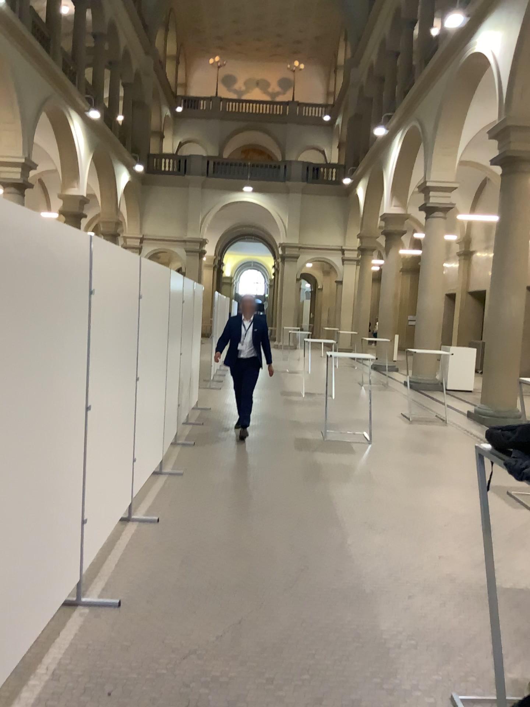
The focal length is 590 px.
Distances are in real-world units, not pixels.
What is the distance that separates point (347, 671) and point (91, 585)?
1.48 meters

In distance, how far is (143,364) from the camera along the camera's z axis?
4.53 metres

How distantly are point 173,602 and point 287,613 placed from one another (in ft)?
2.00

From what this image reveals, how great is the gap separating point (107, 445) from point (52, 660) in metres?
1.25

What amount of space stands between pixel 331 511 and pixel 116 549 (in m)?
1.75

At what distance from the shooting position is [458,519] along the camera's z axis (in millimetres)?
4652

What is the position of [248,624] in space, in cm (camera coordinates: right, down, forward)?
(-8, 141, 298)

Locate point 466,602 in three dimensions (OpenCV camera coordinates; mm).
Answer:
(1144, 1447, 3318)

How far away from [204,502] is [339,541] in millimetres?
1220

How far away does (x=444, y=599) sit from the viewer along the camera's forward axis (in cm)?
334

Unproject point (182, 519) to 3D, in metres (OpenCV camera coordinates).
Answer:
(-0.61, 1.30, 4.39)

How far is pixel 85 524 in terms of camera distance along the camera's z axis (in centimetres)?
331

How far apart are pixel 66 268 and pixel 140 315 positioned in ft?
5.60

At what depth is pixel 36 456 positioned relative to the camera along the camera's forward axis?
240cm

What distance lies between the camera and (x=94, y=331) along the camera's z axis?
314 cm

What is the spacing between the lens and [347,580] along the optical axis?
351cm

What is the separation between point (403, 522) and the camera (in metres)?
4.52

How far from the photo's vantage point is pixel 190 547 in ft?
12.8
